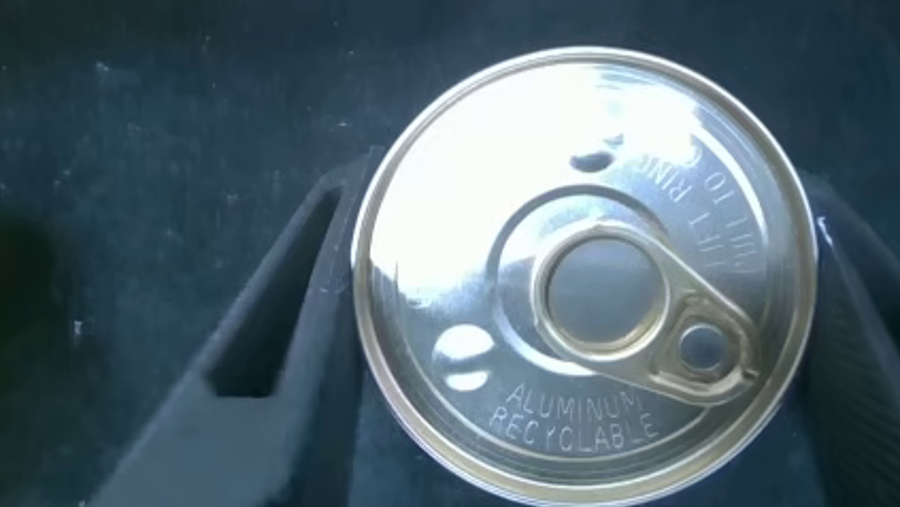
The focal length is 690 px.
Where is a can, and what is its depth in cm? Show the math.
Pixel: (586, 277)
Endpoints: (354, 277), (815, 277)
Apparent size = 815 - 354 = 461 px
Actual size: about 6.9 cm
Distance = focal length * actual size / apparent size = 690 * 6.9 / 461 = 10.3 cm
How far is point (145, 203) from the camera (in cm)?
13.0
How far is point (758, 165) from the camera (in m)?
0.104
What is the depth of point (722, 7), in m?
0.127
